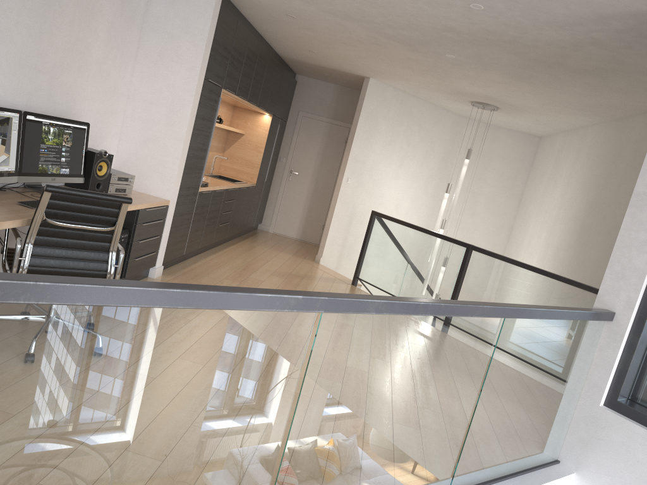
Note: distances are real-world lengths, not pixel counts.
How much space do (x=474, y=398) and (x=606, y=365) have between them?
3.48ft

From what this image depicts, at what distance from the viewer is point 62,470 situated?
1320 mm

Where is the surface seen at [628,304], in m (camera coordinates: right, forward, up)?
(1.60, 2.93, -0.32)

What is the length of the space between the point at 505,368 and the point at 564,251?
4.61 metres

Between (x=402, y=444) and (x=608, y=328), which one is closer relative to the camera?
(x=402, y=444)

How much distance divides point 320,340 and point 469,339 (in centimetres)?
78

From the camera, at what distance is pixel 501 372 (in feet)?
8.07

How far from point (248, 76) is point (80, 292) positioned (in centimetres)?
569

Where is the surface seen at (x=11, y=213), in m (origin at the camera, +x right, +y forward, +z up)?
(-1.73, 3.10, 0.16)

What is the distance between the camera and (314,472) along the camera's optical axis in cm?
188

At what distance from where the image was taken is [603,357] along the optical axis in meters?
3.00

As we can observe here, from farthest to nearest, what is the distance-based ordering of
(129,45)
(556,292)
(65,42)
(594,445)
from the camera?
(556,292)
(129,45)
(65,42)
(594,445)

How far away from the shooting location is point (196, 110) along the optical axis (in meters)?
5.16

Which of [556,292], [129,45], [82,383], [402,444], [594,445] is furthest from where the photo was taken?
[556,292]

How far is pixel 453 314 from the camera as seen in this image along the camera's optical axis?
6.81 feet

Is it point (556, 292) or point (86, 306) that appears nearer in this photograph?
point (86, 306)

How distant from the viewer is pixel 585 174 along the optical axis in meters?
6.60

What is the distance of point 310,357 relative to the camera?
172cm

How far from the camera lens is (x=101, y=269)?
3303 mm

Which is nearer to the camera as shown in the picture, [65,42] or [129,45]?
[65,42]

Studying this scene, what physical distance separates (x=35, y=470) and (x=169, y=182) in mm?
4058

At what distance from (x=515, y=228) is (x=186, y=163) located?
19.1ft

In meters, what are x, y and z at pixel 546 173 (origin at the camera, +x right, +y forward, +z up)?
(3.26, 8.21, 1.00)
